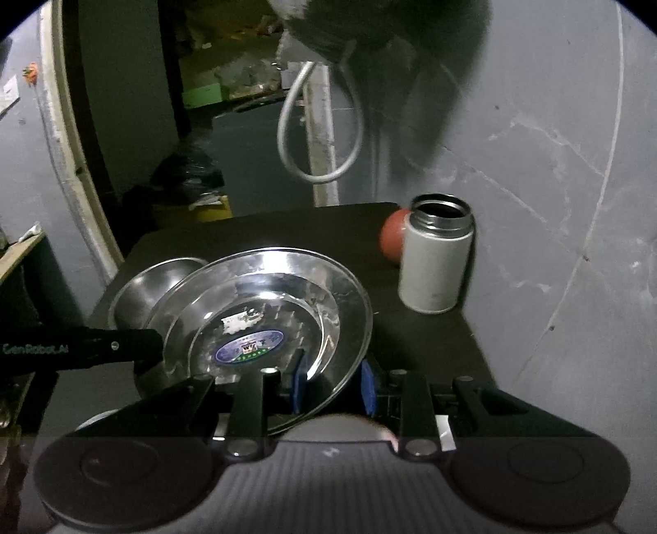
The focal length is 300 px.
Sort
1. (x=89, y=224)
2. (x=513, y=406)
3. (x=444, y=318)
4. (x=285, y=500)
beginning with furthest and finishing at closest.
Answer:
(x=89, y=224)
(x=444, y=318)
(x=513, y=406)
(x=285, y=500)

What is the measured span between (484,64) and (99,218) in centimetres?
102.5

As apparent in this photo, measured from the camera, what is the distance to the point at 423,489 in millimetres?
42

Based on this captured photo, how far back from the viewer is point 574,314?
0.460 feet

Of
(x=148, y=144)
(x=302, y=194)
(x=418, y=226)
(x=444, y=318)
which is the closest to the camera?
(x=418, y=226)

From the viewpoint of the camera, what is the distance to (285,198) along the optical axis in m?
1.13

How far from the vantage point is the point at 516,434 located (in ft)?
0.18

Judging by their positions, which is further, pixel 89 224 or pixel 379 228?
pixel 89 224

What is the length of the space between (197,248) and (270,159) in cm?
69.9

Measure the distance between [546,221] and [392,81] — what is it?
1.267 ft

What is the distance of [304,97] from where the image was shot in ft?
2.06

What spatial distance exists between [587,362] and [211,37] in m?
2.13

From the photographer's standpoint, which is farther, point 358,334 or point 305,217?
point 305,217

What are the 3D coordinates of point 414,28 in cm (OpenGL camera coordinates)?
(9.5, 30.3, -25.8)

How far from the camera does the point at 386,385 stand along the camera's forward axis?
9.7cm

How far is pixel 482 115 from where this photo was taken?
204 mm

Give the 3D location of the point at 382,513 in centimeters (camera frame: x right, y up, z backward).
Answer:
(0.7, -3.6, -3.7)

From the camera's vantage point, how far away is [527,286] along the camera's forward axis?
191mm

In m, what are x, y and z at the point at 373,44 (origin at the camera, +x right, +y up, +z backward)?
(0.048, 0.291, -0.286)

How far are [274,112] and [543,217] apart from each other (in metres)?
0.99

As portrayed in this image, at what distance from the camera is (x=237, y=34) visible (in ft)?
4.29

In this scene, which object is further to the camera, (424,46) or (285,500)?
(424,46)

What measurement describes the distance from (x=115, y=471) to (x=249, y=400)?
4.2 cm
